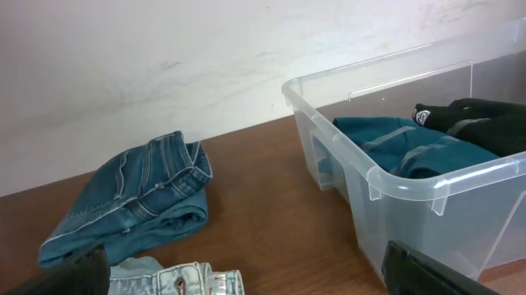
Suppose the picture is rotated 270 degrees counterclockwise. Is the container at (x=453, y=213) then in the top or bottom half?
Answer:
Bottom
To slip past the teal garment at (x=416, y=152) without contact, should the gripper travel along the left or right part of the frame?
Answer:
Left
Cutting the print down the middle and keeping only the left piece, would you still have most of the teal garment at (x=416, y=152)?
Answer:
No
